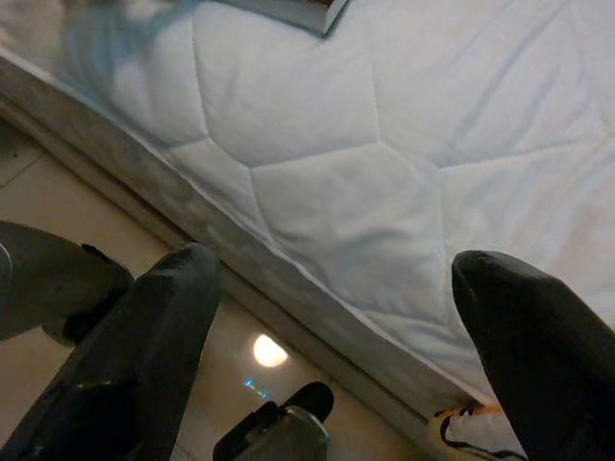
1. Less than 300mm from the camera: is that where pixel (x=381, y=140) is?
Yep.
2. Find out if pixel (x=554, y=367) is farther than 39mm from the camera
Yep.
3. How far apart are pixel (x=381, y=140) and pixel (x=554, y=367) in real space, point to point in mm?
Roughly 167mm.
4. I'm wondering how far pixel (x=356, y=114) is from pixel (x=181, y=76). (Unit: mm)
Roughly 120mm.
5. Please tell me the depth of pixel (x=181, y=76) as seen from the camera. (Unit: mm)
Roughly 255mm.
